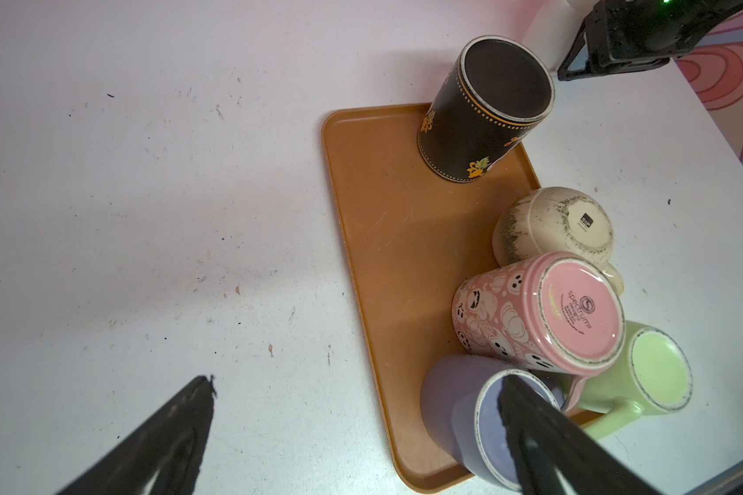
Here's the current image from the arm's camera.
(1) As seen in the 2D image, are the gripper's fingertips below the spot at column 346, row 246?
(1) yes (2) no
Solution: (1) yes
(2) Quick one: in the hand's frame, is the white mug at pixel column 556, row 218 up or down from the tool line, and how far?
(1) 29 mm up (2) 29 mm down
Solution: (2) 29 mm down
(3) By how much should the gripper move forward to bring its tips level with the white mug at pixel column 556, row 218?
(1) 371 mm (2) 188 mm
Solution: (2) 188 mm
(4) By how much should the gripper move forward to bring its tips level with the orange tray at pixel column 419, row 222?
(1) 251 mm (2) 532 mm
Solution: (1) 251 mm
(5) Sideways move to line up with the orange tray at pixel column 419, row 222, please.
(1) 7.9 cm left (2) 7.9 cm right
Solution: (2) 7.9 cm right
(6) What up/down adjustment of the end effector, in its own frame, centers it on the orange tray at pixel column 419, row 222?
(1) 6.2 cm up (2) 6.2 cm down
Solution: (2) 6.2 cm down
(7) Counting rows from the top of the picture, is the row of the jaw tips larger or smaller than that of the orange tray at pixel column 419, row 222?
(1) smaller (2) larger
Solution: (2) larger
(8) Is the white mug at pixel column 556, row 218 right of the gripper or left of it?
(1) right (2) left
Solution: (1) right
